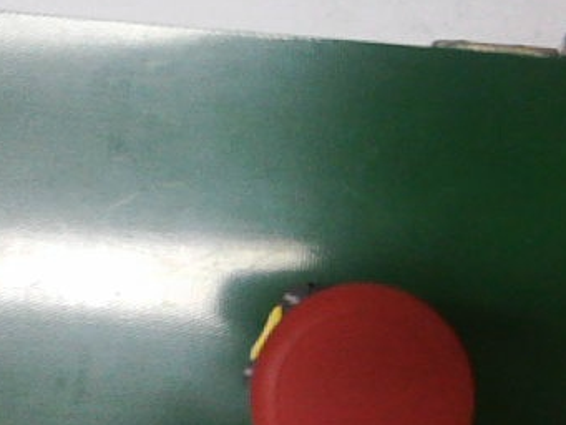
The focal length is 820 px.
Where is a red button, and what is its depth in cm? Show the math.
Location: (362, 390)
Opposite edges: (251, 399), (473, 399)
Span in the image = 473 - 251 = 222 px
Actual span ~ 4.0 cm
Depth = focal length * actual span / span in the image = 820 * 4.0 / 222 = 14.8 cm
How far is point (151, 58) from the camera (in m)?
0.215
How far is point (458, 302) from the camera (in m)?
0.210
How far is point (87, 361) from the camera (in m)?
0.212
